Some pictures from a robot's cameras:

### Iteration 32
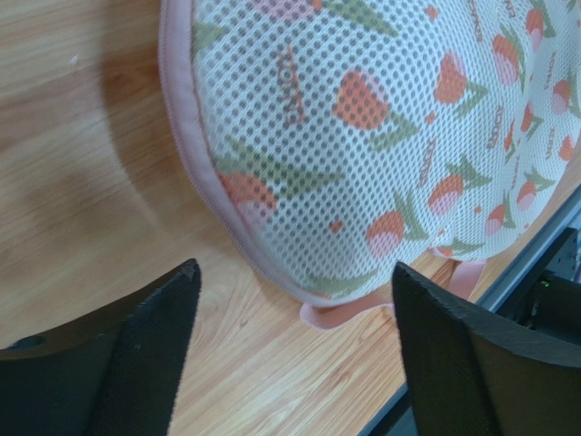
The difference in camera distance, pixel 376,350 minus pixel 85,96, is 135 millimetres.
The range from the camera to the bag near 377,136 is 140 millimetres.

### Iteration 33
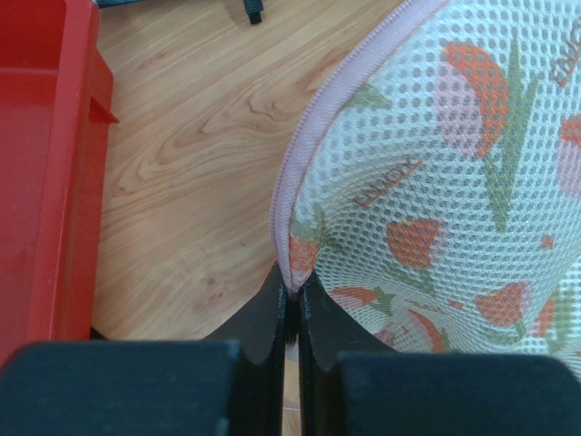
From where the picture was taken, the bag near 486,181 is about 116 millimetres away.
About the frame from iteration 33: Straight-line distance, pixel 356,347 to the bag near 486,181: 71 millimetres.

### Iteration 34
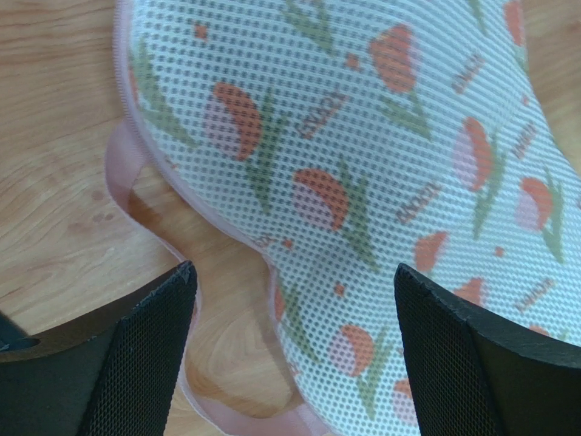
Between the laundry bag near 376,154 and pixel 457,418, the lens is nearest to pixel 457,418.
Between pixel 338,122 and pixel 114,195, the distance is 113 millimetres.

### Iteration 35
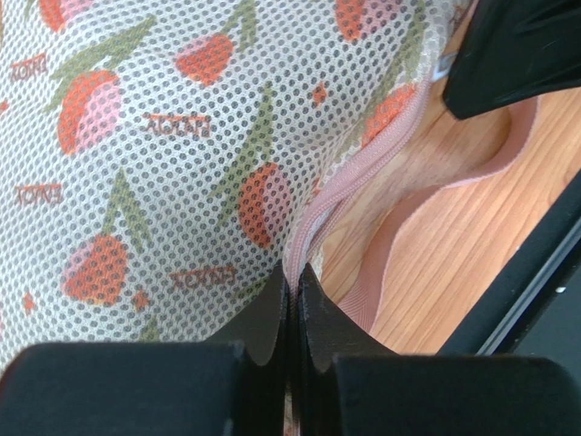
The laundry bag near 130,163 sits 133 millimetres from the camera.
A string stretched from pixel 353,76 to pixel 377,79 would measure 8 millimetres.
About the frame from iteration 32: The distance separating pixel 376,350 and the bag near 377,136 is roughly 177 millimetres.
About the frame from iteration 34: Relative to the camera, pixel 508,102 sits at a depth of 189 millimetres.
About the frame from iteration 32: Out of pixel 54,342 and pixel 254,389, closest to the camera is pixel 54,342.
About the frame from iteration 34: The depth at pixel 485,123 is 186 millimetres.
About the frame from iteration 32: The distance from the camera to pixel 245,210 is 128 millimetres.
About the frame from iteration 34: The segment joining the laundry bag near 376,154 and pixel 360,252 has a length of 46 millimetres.
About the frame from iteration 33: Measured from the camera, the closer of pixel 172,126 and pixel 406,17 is pixel 406,17.
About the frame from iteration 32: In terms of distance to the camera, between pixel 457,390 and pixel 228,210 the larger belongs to pixel 228,210.
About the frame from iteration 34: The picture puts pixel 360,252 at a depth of 183 millimetres.
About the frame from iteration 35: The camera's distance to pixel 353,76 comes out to 133 millimetres.
